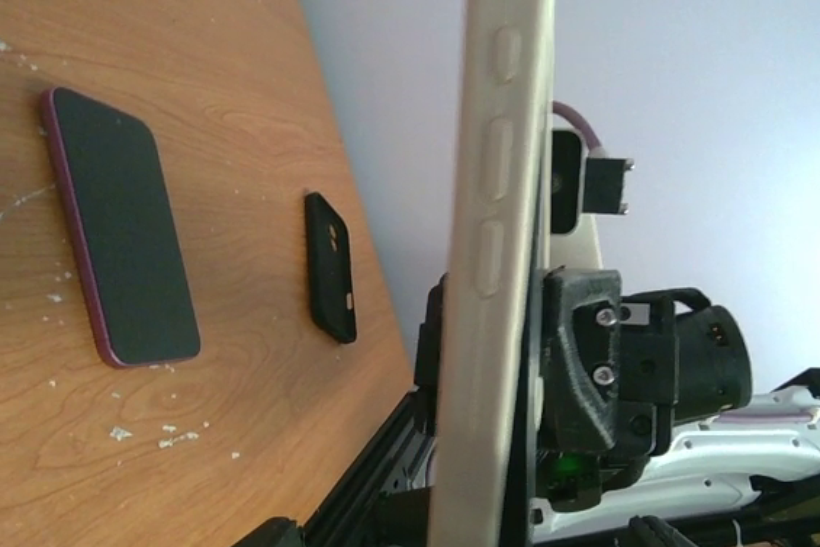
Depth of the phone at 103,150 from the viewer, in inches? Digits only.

11.9

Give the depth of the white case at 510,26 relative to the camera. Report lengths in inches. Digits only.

3.0

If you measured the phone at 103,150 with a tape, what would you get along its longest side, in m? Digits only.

0.146

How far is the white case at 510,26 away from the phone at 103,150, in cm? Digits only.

30.4

